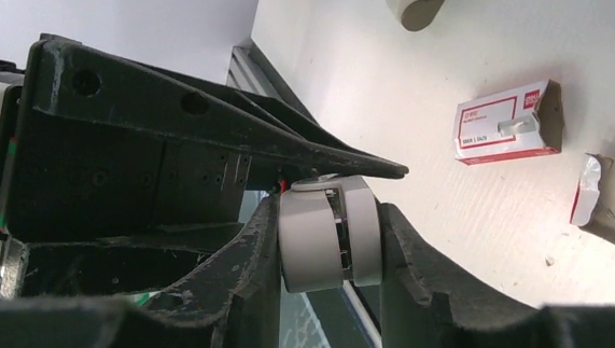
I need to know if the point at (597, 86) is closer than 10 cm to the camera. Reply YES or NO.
NO
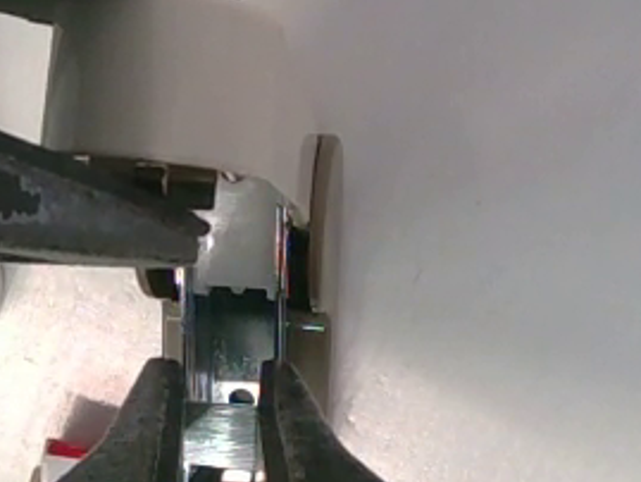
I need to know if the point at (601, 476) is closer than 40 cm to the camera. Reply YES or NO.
YES
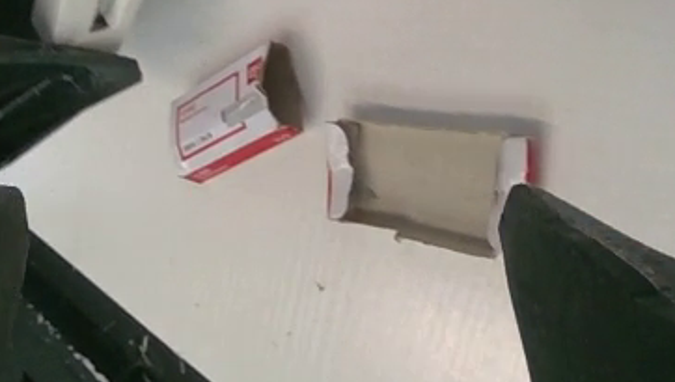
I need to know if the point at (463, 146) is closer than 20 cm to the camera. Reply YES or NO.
NO
